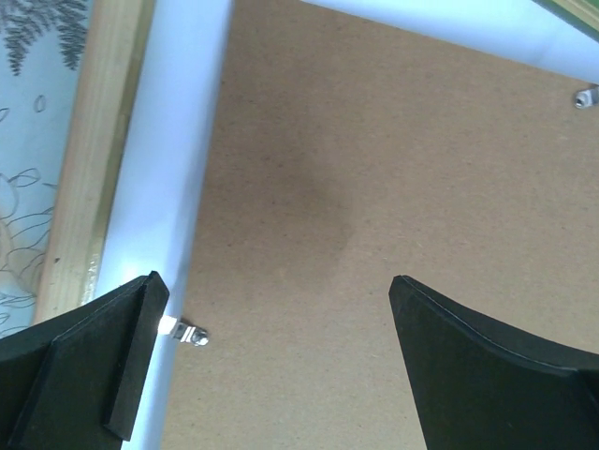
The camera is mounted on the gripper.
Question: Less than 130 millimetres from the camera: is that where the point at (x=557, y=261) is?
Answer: no

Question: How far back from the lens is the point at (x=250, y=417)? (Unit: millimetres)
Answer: about 196 millimetres

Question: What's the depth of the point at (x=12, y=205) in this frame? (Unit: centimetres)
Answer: about 15.5 centimetres

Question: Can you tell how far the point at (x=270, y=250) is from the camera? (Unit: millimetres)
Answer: about 182 millimetres

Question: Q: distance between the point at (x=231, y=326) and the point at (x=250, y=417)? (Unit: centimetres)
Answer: about 5.0 centimetres

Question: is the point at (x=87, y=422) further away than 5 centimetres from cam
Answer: yes

